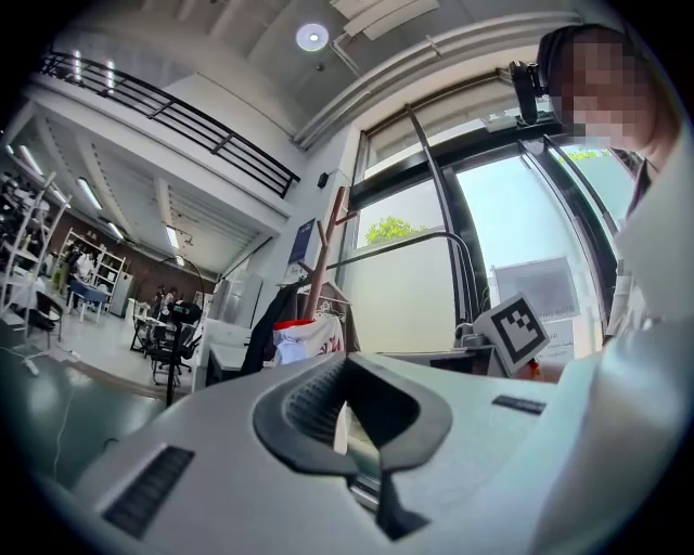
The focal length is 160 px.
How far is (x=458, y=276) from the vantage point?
752 mm

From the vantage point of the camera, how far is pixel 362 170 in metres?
2.068

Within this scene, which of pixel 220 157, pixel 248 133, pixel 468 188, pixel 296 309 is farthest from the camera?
pixel 248 133

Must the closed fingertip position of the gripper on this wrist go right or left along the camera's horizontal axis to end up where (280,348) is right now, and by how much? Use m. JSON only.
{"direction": "left", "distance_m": 0.165}

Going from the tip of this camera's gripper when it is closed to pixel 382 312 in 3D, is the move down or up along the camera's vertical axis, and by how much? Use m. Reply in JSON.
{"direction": "down", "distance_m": 0.218}

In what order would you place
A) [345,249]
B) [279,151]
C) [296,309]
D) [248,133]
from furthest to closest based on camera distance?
[279,151]
[248,133]
[345,249]
[296,309]

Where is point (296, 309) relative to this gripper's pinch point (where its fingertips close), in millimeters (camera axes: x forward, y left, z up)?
(657, 238, -116)

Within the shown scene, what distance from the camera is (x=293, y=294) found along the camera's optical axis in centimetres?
79.8

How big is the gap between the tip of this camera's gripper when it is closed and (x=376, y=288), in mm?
1151

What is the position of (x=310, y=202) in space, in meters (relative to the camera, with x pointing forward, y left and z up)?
(1.838, 0.399, 0.862)

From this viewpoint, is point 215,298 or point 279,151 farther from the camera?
point 279,151

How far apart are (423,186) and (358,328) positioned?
4.385 feet

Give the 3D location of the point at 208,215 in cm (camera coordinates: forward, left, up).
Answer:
(232.3, 239.5, 105.2)

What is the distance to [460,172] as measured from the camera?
101.5 centimetres

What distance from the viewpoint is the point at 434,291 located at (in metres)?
0.932

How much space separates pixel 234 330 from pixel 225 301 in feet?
1.382

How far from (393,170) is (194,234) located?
411.7 cm

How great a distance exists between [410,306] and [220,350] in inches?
65.36

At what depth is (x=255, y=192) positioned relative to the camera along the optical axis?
74.39 inches

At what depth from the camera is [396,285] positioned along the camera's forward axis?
113.2cm

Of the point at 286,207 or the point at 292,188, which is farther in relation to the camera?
the point at 292,188

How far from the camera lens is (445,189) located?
989 mm

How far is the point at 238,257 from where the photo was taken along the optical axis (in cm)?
375.0

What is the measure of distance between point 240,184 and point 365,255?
2006 mm

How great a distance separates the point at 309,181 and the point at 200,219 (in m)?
2.224

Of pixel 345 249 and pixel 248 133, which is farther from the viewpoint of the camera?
pixel 248 133

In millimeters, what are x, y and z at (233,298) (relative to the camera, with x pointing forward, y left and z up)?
(1767, 1343, -295)
